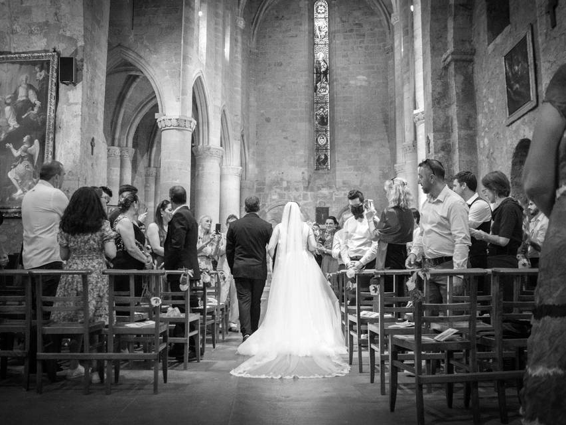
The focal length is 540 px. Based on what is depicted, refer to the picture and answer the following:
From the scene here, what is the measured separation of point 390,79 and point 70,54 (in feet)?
51.0

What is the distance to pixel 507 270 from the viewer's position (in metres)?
3.01

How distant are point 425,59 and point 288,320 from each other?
672 centimetres

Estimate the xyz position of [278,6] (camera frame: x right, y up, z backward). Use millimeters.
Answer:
(-192, 8500, -22455)

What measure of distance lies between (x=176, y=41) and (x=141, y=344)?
28.9 ft

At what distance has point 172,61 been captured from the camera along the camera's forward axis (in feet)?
43.7

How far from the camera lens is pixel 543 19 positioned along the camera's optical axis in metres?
6.91

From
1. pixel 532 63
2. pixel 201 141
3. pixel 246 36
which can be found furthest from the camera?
pixel 246 36

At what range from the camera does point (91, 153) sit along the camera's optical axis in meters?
8.71

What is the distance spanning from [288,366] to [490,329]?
184 cm

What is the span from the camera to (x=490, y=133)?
8.97 metres

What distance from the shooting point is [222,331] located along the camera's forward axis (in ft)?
23.7

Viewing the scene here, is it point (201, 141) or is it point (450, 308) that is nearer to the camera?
point (450, 308)

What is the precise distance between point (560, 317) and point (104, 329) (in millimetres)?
3635

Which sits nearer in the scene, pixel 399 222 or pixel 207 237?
pixel 399 222

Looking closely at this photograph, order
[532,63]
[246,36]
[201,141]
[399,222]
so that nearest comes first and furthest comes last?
[399,222] → [532,63] → [201,141] → [246,36]

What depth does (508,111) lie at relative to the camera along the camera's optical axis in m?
8.28

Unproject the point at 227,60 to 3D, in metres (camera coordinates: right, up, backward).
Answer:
(-1.86, 5.05, -18.08)

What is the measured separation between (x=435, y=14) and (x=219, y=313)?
661 centimetres

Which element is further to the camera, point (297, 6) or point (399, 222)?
point (297, 6)

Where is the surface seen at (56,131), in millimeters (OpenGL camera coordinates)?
(-3412, 1216, -8207)

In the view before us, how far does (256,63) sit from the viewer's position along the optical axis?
72.8ft

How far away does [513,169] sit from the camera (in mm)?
8168
